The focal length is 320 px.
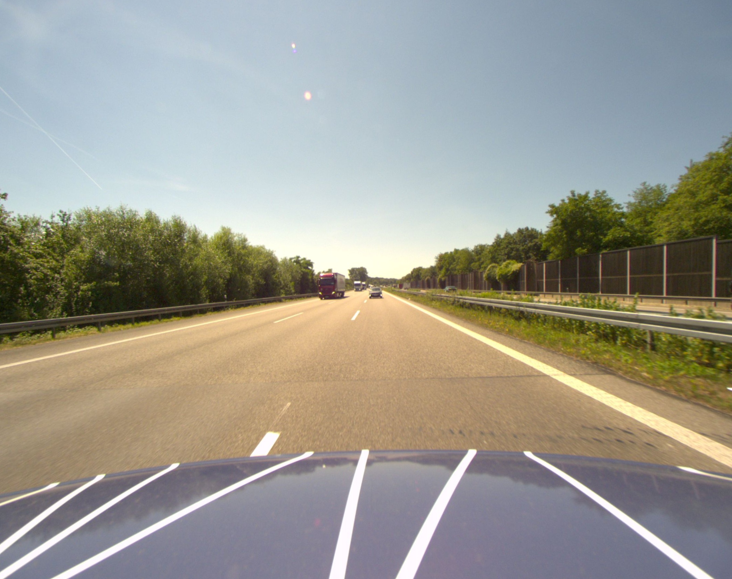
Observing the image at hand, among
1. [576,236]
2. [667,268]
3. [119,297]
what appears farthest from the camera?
[576,236]

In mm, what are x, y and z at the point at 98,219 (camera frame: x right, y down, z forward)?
(-16201, -4237, 19124)

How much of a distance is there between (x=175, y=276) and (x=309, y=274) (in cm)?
4214

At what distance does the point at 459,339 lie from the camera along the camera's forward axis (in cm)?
946

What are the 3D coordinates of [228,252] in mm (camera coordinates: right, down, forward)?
(-15098, -4007, 34714)

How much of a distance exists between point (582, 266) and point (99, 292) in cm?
4733

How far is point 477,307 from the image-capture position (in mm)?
16190

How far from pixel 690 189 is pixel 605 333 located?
111ft

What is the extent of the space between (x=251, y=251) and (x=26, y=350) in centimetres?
2882

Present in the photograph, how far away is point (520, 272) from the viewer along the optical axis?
56.8m

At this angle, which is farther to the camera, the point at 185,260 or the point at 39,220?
the point at 185,260

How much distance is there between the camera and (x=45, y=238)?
18169 millimetres

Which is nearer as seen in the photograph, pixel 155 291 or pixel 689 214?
pixel 155 291

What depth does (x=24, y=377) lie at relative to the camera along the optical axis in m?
6.81

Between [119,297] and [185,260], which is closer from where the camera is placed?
[119,297]

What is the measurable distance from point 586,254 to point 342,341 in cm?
4074

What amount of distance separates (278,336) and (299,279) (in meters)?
53.9

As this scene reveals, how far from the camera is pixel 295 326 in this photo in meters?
14.1

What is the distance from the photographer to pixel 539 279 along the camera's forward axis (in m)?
51.3

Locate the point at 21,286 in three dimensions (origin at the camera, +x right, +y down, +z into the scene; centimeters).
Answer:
(-1618, -10, 1478)

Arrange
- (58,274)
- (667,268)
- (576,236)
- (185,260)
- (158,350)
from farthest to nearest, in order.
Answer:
1. (576,236)
2. (667,268)
3. (185,260)
4. (58,274)
5. (158,350)

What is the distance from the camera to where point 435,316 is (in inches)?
650

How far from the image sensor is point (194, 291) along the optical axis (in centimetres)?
2624
